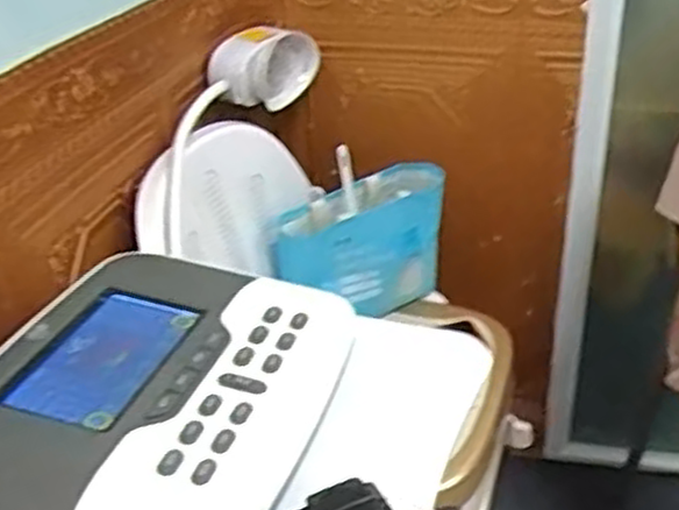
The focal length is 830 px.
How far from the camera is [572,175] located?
132.4 centimetres

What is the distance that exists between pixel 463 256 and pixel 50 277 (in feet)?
2.441

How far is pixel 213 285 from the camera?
0.739 m

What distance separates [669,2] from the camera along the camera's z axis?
4.060 feet

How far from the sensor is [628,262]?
1.400 m

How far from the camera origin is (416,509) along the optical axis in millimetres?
584

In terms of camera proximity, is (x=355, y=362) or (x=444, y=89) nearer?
(x=355, y=362)

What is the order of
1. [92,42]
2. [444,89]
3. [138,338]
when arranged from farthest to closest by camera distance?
[444,89], [92,42], [138,338]

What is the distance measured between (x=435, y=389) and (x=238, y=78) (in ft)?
2.208

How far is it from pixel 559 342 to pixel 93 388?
105.2cm

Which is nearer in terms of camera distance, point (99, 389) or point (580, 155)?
point (99, 389)

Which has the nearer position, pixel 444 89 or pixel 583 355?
pixel 444 89

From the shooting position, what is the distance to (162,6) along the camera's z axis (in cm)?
111.8

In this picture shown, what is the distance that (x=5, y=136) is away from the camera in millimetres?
798

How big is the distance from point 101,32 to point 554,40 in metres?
0.644

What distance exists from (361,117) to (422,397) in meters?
0.778

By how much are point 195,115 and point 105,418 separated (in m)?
0.642

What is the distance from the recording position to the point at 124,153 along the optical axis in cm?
102.0

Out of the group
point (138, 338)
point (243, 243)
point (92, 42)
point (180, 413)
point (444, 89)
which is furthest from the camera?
point (444, 89)

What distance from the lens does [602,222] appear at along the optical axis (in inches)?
54.19

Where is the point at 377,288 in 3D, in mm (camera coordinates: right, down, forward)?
(57, 49, 1228)

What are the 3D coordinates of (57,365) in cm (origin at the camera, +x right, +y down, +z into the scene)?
(-21.2, 8.3, 64.8)

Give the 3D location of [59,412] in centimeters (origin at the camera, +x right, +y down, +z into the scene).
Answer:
(-19.5, 11.1, 60.2)
